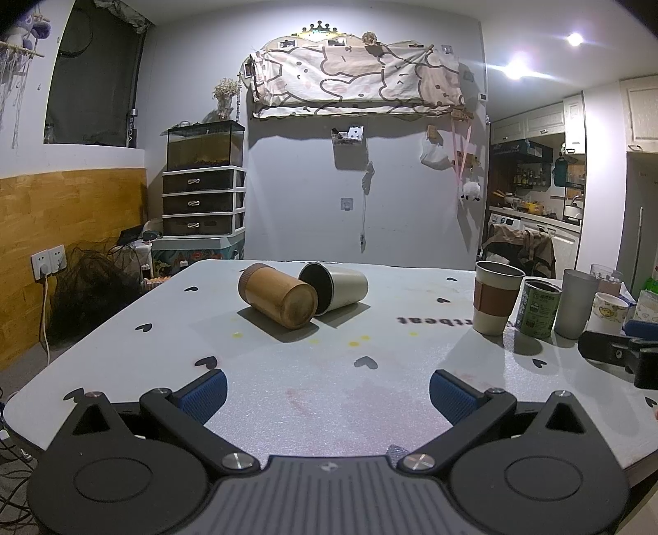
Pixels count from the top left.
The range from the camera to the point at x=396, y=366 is 0.357m.
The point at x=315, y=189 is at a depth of 1.300m.
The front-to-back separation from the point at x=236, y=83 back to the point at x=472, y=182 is 0.171m.
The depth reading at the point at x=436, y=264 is 1.388m.
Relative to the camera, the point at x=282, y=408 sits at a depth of 0.280m.
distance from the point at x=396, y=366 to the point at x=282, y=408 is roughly 0.150m
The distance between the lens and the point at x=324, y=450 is 0.232m.
